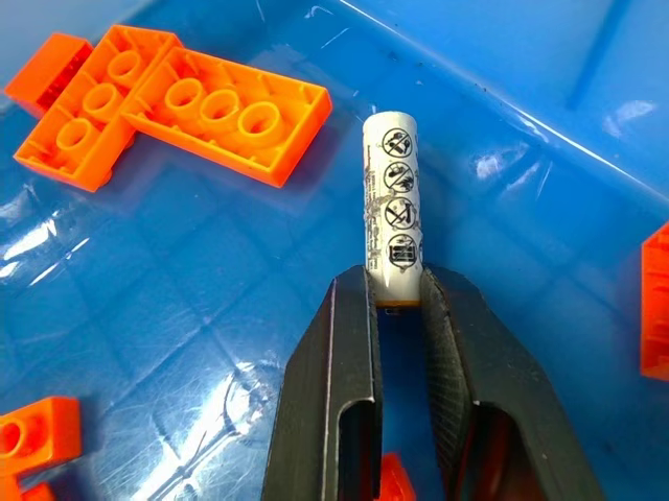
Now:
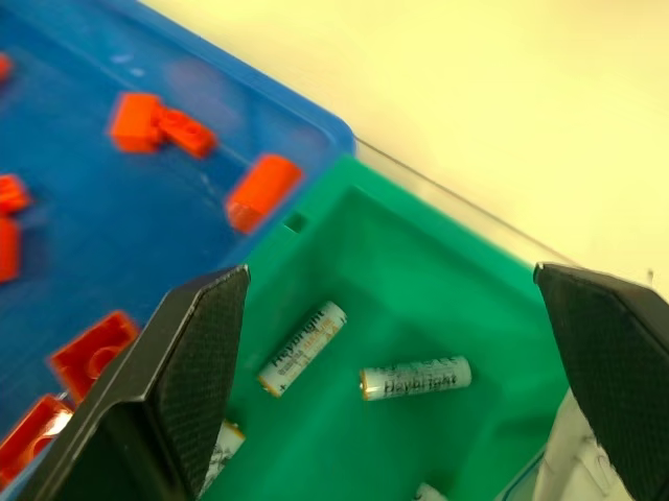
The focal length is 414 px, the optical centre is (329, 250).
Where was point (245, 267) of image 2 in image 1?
moved
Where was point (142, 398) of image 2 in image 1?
on the gripper
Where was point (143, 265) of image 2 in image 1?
out of view
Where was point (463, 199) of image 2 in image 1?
out of view
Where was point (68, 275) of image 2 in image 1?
out of view
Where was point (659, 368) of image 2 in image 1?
on the gripper
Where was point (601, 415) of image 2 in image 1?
on the gripper
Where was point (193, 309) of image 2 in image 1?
on the gripper
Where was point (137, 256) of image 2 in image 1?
out of view
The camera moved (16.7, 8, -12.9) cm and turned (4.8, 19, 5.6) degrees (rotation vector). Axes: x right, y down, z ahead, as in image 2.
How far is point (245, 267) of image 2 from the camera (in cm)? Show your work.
In image 1: it moved, so can't triangulate
Depth: about 9.9 cm
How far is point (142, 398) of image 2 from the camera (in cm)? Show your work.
In image 1: it moves with the camera, so can't triangulate
Depth: about 5.6 cm
